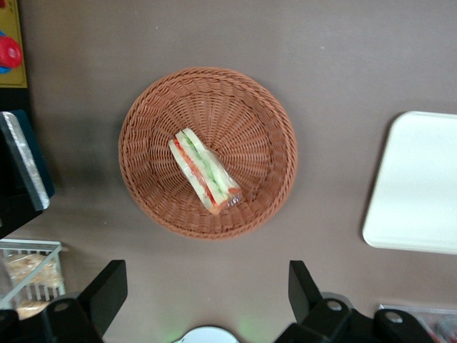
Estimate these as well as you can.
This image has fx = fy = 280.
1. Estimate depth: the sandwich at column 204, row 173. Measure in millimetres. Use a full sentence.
The sandwich at column 204, row 173 sits 419 mm from the camera.
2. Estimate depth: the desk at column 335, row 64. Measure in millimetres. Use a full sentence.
The desk at column 335, row 64 sits 450 mm from the camera.
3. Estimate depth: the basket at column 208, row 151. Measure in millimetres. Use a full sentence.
The basket at column 208, row 151 sits 443 mm from the camera.
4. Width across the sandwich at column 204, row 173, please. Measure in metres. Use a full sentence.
The span of the sandwich at column 204, row 173 from edge to edge is 0.054 m.
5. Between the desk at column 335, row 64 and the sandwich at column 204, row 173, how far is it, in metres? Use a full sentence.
A string stretched from the sandwich at column 204, row 173 to the desk at column 335, row 64 would measure 0.278 m.
